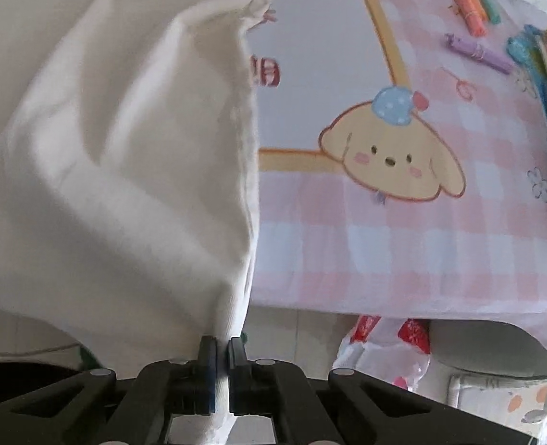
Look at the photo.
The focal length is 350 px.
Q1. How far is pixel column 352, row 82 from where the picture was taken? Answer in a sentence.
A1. The distance from the camera to pixel column 352, row 82 is 9.1 inches.

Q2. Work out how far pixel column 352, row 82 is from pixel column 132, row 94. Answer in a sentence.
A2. The Euclidean distance from pixel column 352, row 82 to pixel column 132, row 94 measures 5.7 inches.

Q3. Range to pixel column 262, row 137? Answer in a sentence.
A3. The depth at pixel column 262, row 137 is 8.2 inches.

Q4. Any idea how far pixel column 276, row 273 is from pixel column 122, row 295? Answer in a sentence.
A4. Pixel column 122, row 295 lies at a distance from pixel column 276, row 273 of about 3.1 inches.

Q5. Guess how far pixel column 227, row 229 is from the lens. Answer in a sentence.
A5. In this image, the depth of pixel column 227, row 229 is roughly 6.0 inches.

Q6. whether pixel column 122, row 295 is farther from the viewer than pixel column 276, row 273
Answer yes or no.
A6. No

